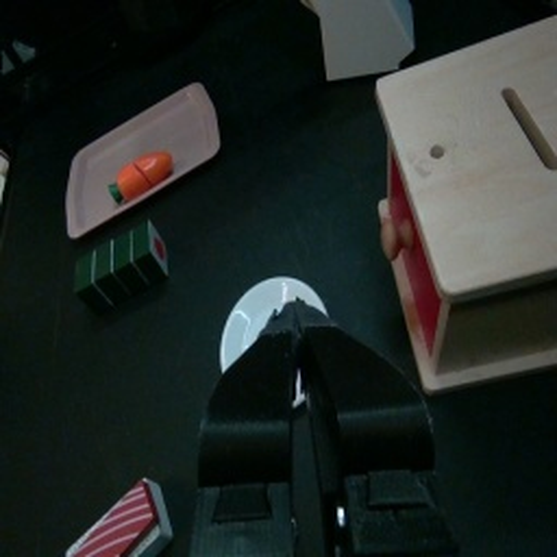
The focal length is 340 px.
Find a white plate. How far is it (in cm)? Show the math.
Pixel: (244, 323)
Opposite edges: (223, 337), (310, 287)
Apparent size = sqrt((310 - 223)^2 + (337 - 287)^2) = 100 px
True size: about 8.7 cm
Distance from the camera = focal length * true size / apparent size = 340 * 8.7 / 100 = 29.6 cm
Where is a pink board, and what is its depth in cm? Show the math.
Pixel: (183, 125)
Opposite edges: (65, 203), (214, 113)
Apparent size = sqrt((214 - 65)^2 + (203 - 113)^2) = 174 px
True size: about 23.2 cm
Distance from the camera = focal length * true size / apparent size = 340 * 23.2 / 174 = 45.3 cm
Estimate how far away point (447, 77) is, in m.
0.253
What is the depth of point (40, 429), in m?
0.337
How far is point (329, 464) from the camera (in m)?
0.102
